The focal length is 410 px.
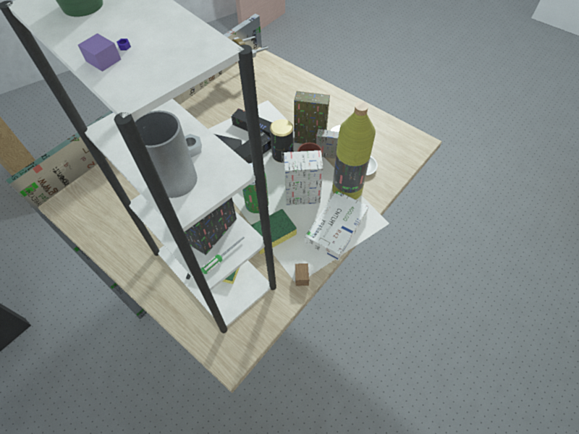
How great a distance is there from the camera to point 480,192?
2.32m

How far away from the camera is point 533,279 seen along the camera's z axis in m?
2.03

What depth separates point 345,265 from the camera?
82.16 inches

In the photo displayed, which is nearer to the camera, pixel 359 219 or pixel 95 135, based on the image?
pixel 95 135

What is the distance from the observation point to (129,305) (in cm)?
181.4

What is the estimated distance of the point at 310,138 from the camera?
4.115 ft

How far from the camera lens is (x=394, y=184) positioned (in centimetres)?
119.1

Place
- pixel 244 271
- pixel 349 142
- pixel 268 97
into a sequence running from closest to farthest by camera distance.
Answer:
pixel 349 142 → pixel 244 271 → pixel 268 97

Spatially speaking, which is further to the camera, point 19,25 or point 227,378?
point 227,378

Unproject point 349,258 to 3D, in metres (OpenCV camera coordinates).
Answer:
(0.306, 0.213, 2.107)

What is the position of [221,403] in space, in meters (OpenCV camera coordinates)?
(-0.287, 0.793, 1.743)

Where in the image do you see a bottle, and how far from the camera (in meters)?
(353,152), 0.989 meters

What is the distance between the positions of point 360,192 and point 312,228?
0.611 ft

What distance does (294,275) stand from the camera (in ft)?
3.41

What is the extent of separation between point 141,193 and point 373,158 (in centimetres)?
77.9

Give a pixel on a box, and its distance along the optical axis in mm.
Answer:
[310, 116], 1178 mm

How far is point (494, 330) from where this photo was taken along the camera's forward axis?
1.90 m

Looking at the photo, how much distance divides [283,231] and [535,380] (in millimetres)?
1452

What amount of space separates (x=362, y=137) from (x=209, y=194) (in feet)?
1.53
